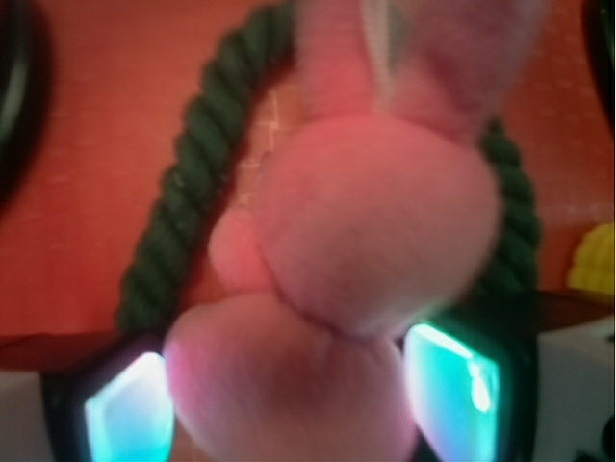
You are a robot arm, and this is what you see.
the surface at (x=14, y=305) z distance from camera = 9 cm
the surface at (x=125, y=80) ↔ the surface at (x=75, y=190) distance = 4 cm
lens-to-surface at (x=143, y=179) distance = 9 cm
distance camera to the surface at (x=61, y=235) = 9 cm
